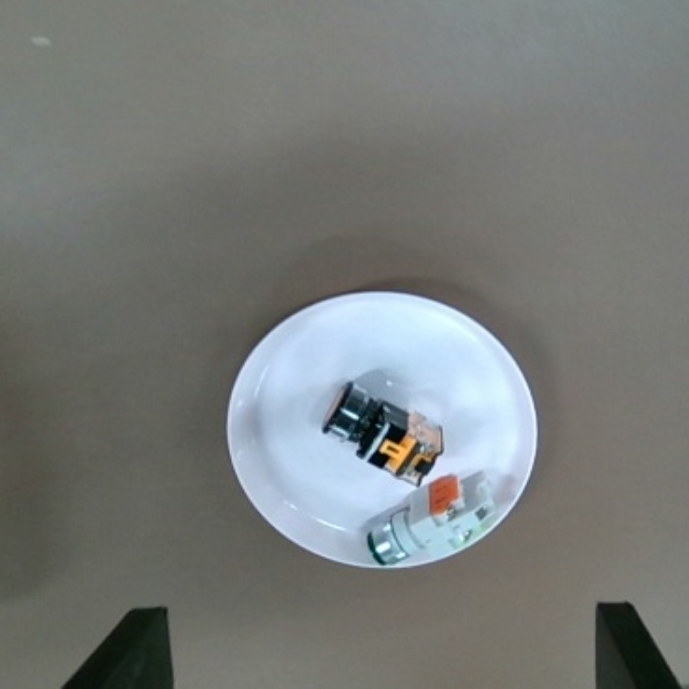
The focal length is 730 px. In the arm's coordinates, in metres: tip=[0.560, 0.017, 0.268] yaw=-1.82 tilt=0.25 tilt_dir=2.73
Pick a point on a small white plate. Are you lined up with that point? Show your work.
Small white plate: pixel (277, 465)
Going straight down, the gripper lands at: (423, 301)
Offset right in the picture ≈ -0.094 m
Offset up in the picture ≈ -0.110 m
Picture right, in the arm's axes = (cos(yaw), sin(yaw)) = (cos(-1.82), sin(-1.82)) = (-0.247, -0.969)
Picture up, in the arm's axes = (-sin(yaw), cos(yaw)) = (0.969, -0.247)
Move = offset right × picture right + offset up × picture up = -0.094 × (-0.247, -0.969) + (-0.110) × (0.969, -0.247) = (-0.083, 0.118) m
Target = tip + move = (0.560, 0.017) + (-0.083, 0.118) = (0.477, 0.135) m
Length of the move = √((-0.083)² + 0.118²) = 0.144 m
Lined up (within 0.02 m)? 0.144 ≥ 0.02, so no
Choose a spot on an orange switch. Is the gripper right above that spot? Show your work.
Orange switch: pixel (387, 435)
Going straight down, the gripper lands at: (423, 301)
Offset right in the picture ≈ -0.021 m
Offset up in the picture ≈ -0.073 m
Picture right, in the arm's axes = (cos(yaw), sin(yaw)) = (cos(-1.82), sin(-1.82)) = (-0.247, -0.969)
Picture up, in the arm's axes = (-sin(yaw), cos(yaw)) = (0.969, -0.247)
Move = offset right × picture right + offset up × picture up = -0.021 × (-0.247, -0.969) + (-0.073) × (0.969, -0.247) = (-0.066, 0.038) m
Target = tip + move = (0.560, 0.017) + (-0.066, 0.038) = (0.494, 0.055) m
Length of the move = √((-0.066)² + 0.038²) = 0.076 m
Lined up (within 0.02 m)? 0.076 ≥ 0.02, so no
